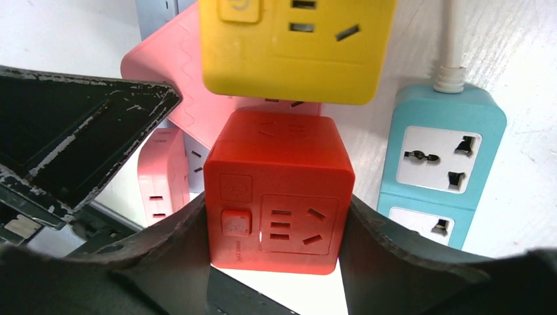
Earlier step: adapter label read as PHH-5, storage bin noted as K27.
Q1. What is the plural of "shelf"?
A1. Shelves

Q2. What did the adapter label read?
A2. PHH-5

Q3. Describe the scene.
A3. A red cube with socket slots is between dark gripper fingers near the bottom of the view. A yellow socket block is above it, pink pieces are to the left, and a teal power strip with a white cord is on the right. They are over a pale surface.

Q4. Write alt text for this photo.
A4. A red cube-shaped socket adapter sits between black gripper fingers, with other colourful sockets around it.

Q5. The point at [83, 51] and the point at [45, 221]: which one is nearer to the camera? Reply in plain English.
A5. Between the point at [83, 51] and the point at [45, 221], the one that comes first in depth is the point at [45, 221].

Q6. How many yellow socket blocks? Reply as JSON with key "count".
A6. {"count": 1}

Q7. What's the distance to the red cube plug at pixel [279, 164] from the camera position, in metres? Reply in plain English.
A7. From where the picture was taken, the red cube plug at pixel [279, 164] is about 0.106 meters away.

